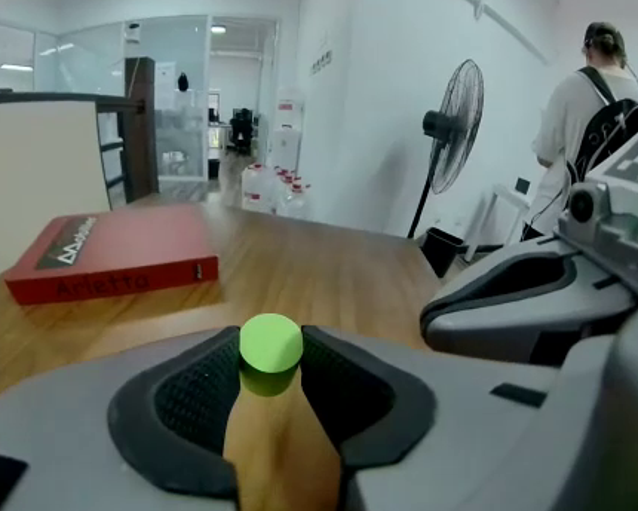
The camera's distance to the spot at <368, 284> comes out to thirty-one centimetres.
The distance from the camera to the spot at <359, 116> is one hundred twenty-five centimetres.
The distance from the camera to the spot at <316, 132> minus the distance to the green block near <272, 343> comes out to one hundred sixty centimetres.
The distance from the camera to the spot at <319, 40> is one hundred forty-three centimetres.
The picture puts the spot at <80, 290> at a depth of sixteen centimetres.
